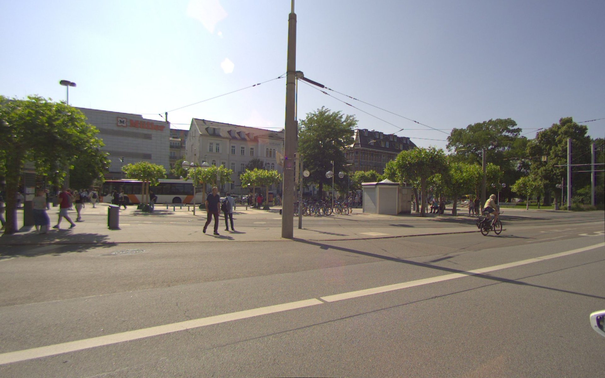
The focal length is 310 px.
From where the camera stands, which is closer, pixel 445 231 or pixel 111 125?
pixel 445 231

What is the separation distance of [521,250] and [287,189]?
25.5 feet

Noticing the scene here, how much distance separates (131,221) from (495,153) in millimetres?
74484

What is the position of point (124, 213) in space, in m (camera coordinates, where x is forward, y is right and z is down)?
(21.76, -12.62, 1.48)

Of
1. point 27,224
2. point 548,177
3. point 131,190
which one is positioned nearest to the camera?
point 27,224

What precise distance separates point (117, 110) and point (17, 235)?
6410cm

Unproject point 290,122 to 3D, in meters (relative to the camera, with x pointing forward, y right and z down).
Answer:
(11.63, -0.56, -2.48)

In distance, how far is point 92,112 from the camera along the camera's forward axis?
180ft

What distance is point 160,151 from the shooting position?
202 ft

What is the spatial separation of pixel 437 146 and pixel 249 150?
5558 centimetres

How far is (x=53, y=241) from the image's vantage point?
975cm

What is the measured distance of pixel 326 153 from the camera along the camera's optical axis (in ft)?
157

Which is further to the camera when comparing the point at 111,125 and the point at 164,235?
the point at 111,125

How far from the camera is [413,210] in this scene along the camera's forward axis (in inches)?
1273

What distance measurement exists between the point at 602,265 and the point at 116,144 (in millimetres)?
65588

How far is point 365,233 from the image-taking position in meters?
13.0

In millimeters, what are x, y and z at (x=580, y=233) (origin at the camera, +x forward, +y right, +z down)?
(14087, 12527, 1859)

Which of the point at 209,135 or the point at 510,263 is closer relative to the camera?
the point at 510,263

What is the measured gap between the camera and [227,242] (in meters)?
10.0

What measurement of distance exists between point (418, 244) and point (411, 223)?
9.57 meters

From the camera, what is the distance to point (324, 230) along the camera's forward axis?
14.2m

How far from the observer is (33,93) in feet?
38.0

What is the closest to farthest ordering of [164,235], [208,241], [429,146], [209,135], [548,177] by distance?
[208,241] < [164,235] < [429,146] < [548,177] < [209,135]
